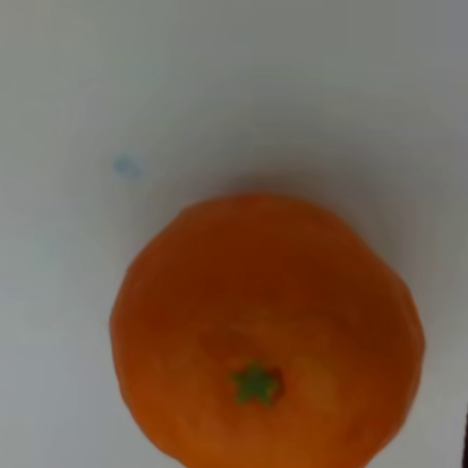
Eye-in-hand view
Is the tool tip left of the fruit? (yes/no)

Yes

